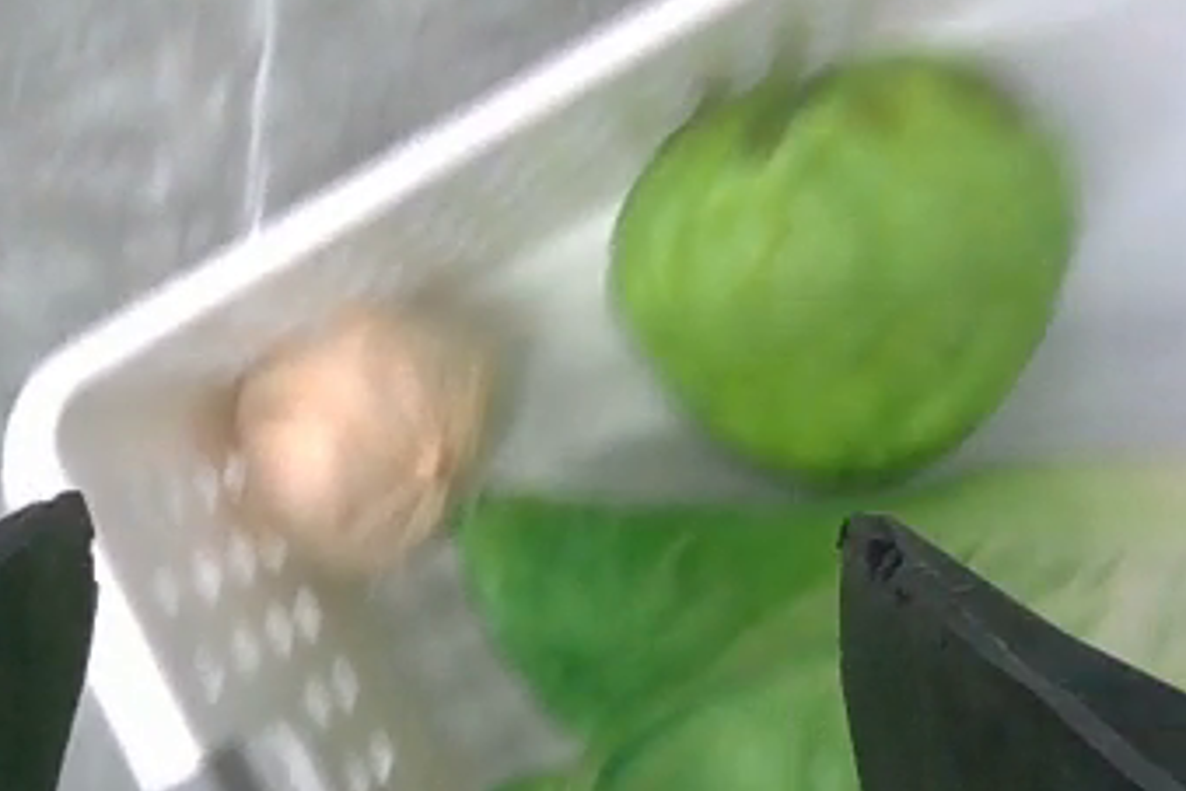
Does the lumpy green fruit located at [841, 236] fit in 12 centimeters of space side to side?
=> yes
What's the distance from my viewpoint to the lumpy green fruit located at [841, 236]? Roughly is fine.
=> 23 centimeters
